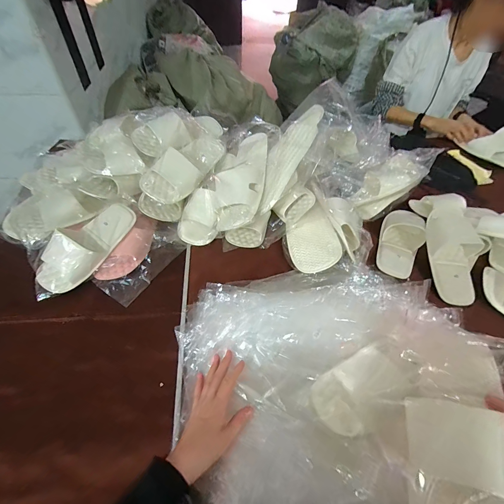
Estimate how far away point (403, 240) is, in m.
0.67
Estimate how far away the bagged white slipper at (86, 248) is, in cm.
61.4
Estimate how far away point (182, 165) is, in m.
0.68
